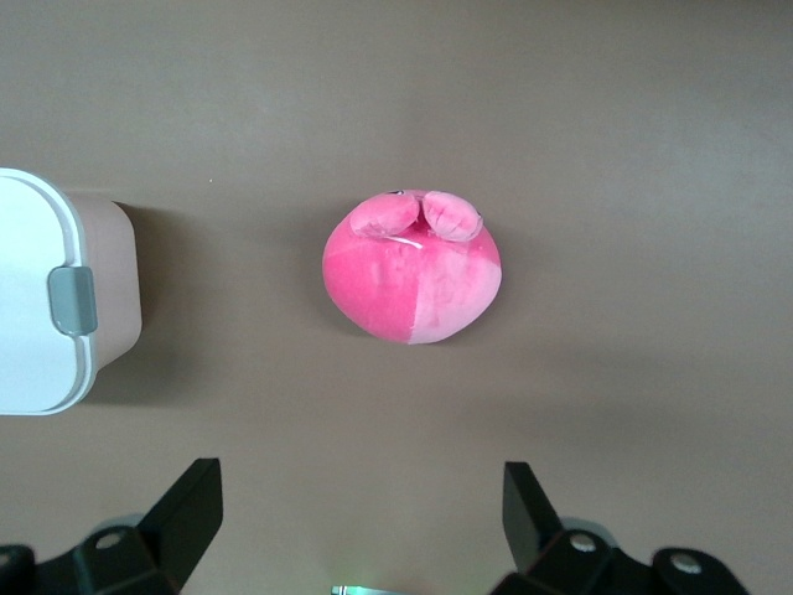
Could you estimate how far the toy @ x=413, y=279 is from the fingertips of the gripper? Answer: About 29.4 centimeters.
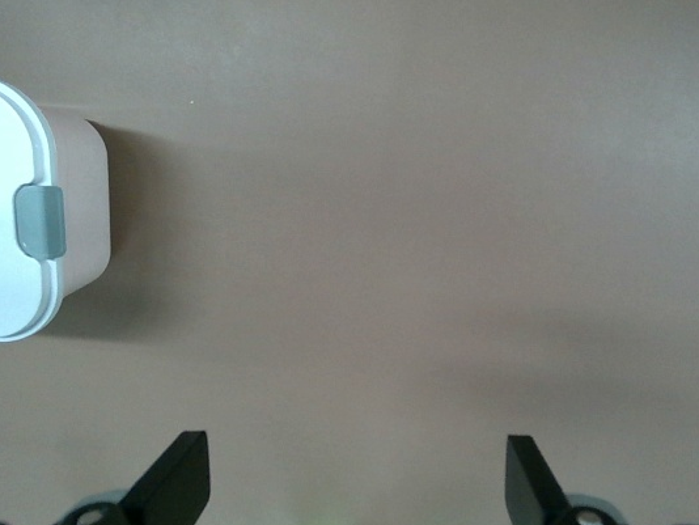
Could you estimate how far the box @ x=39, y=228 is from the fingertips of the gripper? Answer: About 41.4 centimeters.
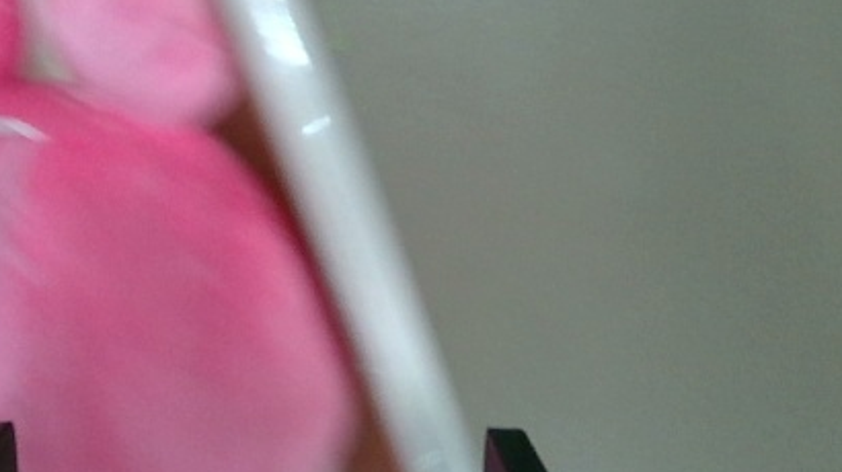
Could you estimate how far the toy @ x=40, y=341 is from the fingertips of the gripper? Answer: About 7.3 centimeters.
